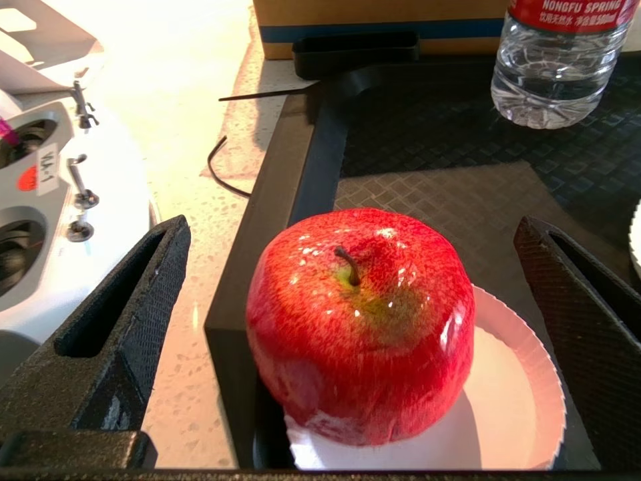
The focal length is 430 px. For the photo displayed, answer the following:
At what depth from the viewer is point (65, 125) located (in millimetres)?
227

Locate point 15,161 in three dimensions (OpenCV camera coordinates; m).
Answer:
(-0.156, -0.040, 0.218)

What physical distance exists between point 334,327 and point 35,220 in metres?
0.147

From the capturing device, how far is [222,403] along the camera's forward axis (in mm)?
184

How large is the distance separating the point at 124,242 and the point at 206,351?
0.202ft

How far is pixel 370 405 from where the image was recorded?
0.122 metres

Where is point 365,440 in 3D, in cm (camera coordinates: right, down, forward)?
(1.4, 6.1, 13.1)

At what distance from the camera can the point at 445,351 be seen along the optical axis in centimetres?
12.3

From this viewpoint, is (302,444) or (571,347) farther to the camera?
(302,444)

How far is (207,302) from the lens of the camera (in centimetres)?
21.7

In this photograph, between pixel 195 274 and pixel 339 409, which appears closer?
pixel 339 409

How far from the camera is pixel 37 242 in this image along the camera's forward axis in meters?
0.179

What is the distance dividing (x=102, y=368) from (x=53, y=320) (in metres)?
0.118

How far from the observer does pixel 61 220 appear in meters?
0.180

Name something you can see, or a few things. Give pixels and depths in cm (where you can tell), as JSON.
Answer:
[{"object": "desk", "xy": [184, 81]}, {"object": "apple", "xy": [362, 324], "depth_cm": 12.3}, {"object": "black tray", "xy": [318, 166]}]

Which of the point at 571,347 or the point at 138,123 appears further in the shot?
the point at 138,123

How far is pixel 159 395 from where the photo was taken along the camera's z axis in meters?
0.188
